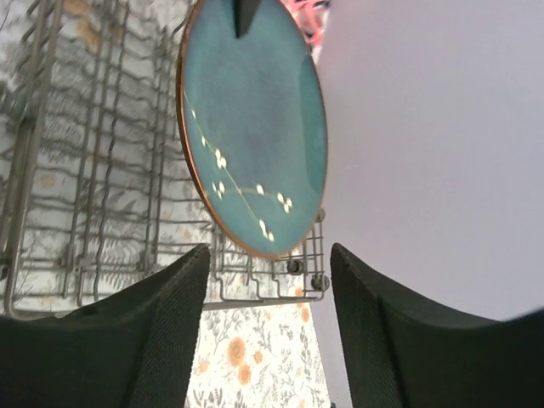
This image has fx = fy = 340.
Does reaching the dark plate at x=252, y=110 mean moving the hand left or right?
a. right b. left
b
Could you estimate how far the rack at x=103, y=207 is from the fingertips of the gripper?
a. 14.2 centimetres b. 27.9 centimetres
b
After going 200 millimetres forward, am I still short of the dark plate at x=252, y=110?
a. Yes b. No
b
